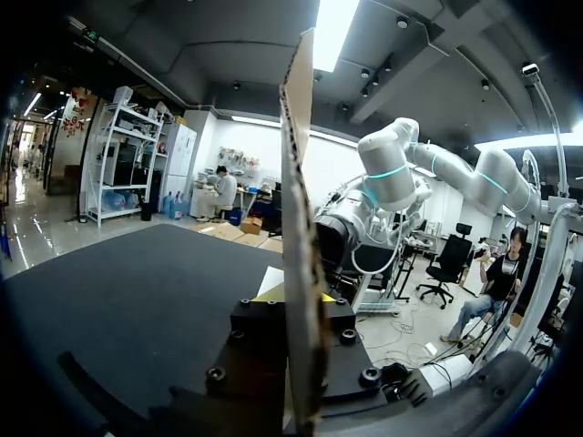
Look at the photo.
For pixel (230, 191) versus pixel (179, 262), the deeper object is pixel (230, 191).
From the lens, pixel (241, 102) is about 4.19 m away.
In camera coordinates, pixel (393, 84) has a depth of 2.10 m.
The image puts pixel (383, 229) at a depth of 1.87 m.
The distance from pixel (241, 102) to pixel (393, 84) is 3.61 m.
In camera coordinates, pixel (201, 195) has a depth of 3.60 m.
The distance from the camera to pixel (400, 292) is 1.97 m.
